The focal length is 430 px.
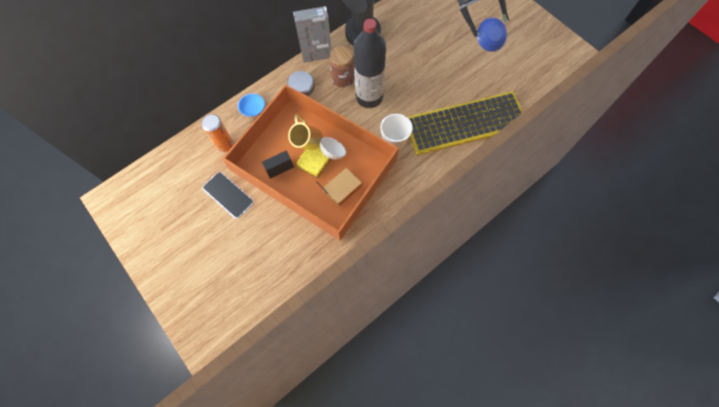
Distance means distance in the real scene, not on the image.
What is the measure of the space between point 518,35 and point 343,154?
0.737 metres

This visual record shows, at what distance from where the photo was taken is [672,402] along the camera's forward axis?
5.259ft

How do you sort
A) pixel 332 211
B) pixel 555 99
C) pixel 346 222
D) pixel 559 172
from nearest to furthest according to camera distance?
pixel 555 99, pixel 346 222, pixel 332 211, pixel 559 172

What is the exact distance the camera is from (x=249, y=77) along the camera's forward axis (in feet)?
5.962

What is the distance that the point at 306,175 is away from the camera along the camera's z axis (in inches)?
50.49

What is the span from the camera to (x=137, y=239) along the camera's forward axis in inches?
48.16

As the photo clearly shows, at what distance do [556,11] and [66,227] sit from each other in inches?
101.35

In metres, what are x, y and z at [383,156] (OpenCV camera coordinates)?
(0.072, -0.141, 1.301)

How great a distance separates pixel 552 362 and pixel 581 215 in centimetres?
63.0

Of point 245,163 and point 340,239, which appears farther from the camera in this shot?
point 245,163

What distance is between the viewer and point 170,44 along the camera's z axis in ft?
4.736

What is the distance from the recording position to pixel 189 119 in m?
1.762

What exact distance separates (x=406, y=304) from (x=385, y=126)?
0.793 metres

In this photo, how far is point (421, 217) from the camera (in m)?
0.721

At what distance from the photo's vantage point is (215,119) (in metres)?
1.204

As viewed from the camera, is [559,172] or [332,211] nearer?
[332,211]

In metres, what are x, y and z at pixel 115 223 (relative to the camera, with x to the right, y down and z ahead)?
(-0.699, 0.057, 1.242)
